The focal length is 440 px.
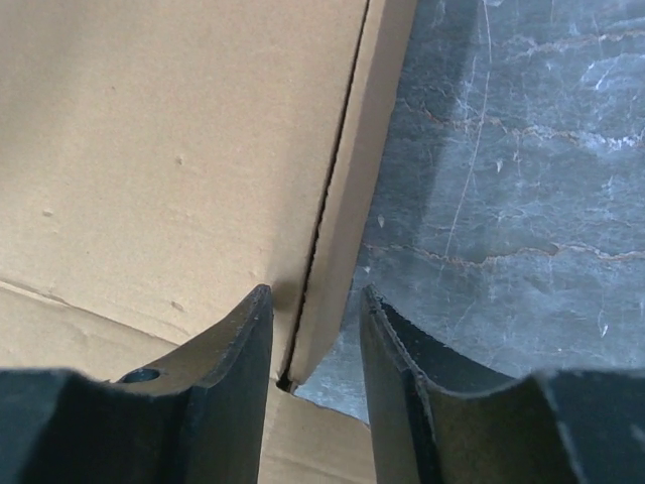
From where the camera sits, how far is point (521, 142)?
18.7 cm

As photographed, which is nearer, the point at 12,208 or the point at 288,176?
the point at 288,176

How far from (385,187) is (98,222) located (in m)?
0.127

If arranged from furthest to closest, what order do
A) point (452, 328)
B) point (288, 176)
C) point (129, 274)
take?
point (452, 328), point (129, 274), point (288, 176)

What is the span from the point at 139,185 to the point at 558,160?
0.571 ft

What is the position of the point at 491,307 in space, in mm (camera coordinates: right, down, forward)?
(77, 29, 197)

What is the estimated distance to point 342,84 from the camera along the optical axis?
0.488 feet

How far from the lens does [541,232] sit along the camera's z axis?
0.188 meters

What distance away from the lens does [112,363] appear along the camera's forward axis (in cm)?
18.1

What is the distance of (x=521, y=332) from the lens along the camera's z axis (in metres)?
0.194

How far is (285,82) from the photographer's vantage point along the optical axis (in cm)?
15.5

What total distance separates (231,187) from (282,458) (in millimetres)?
153

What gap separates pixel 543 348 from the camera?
0.631 feet

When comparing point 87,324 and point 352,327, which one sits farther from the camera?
point 352,327

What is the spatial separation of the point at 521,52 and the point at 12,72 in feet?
0.720

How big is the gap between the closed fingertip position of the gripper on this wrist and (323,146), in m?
0.050

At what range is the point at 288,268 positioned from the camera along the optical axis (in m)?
0.158

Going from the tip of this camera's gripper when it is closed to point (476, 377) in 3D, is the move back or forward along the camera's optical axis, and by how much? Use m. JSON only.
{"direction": "back", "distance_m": 0.076}

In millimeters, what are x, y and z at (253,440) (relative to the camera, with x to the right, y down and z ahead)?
(-16, 46, 101)

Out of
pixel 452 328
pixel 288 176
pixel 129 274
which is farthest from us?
pixel 452 328

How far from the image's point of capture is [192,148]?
16.7 cm

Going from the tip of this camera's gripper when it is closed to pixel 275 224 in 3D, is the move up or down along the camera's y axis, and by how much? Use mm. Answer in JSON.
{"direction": "up", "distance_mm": 24}

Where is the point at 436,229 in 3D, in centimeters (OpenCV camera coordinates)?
(5.3, -0.6, 20.1)

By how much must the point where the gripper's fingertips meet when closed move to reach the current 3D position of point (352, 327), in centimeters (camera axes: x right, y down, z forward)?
(1.7, 2.5, 6.9)

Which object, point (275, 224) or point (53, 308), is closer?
point (275, 224)

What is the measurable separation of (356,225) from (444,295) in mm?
55

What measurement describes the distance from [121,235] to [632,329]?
21.6 centimetres
